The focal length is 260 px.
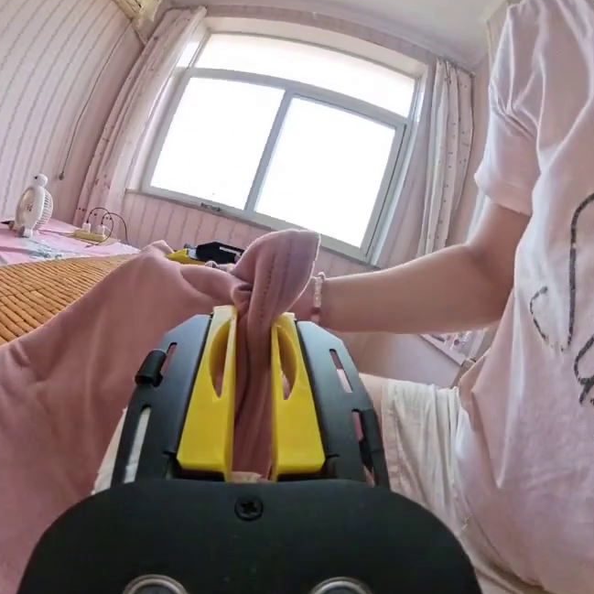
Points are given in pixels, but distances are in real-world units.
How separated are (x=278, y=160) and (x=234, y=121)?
63.4 cm

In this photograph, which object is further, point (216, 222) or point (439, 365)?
point (216, 222)

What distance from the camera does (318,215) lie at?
7.819 ft

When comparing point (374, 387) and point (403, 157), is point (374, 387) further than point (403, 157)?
No

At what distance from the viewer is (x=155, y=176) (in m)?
2.253

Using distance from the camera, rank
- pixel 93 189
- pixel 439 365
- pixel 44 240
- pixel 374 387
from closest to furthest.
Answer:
1. pixel 374 387
2. pixel 44 240
3. pixel 439 365
4. pixel 93 189

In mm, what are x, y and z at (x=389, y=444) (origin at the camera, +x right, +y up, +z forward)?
(157, -234, 368)

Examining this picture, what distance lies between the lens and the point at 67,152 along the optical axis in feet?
4.934

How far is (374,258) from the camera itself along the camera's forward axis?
232.7 cm

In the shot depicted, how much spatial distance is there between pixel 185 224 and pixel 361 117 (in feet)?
6.661

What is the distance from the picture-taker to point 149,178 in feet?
7.326

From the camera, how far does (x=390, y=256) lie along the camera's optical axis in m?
2.295

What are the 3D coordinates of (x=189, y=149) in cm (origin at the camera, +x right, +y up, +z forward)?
(-103.8, 152.0, 223.1)

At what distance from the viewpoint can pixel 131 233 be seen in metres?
2.145

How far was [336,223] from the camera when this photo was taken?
239.8cm

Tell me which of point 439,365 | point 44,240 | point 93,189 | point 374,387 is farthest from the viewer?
point 93,189

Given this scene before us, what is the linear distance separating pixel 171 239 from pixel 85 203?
3.392 ft

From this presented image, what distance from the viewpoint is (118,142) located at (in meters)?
1.804

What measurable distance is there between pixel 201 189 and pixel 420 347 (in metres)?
2.363

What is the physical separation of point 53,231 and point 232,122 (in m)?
1.932

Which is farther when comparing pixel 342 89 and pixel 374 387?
pixel 342 89

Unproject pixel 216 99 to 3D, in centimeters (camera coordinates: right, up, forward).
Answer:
(-75.7, 207.6, 214.4)

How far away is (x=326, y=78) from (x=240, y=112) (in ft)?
3.111
